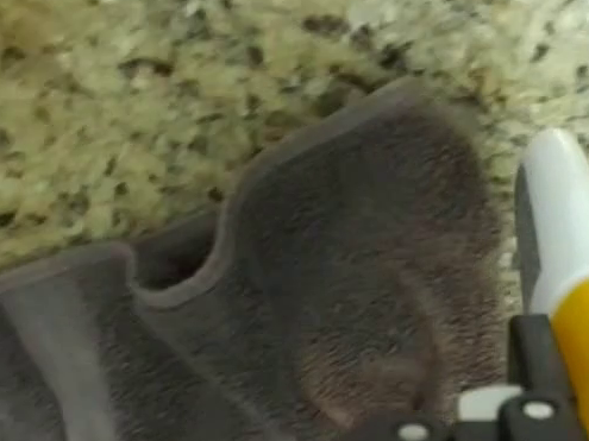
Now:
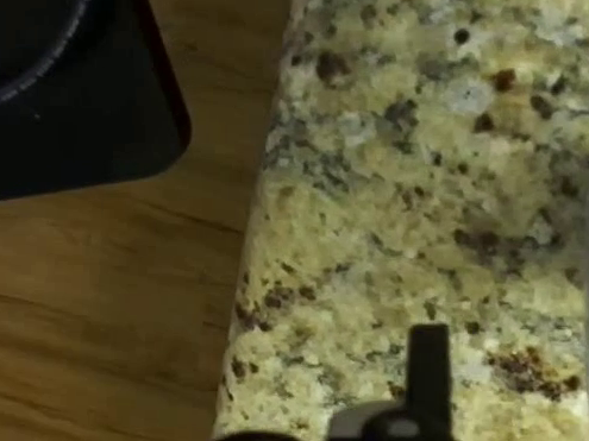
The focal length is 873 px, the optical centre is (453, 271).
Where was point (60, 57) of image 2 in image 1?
out of view
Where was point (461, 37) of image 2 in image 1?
out of view
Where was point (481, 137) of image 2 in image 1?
out of view
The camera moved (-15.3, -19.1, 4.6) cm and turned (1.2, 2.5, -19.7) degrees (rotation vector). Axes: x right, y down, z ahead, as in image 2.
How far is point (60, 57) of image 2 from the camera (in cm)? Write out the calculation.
Same point in image 1: out of view, so can't triangulate
Depth by eye ~ 34.7 cm
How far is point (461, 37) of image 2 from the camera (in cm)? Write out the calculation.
Same point in image 1: out of view, so can't triangulate
Depth by eye ~ 21.6 cm
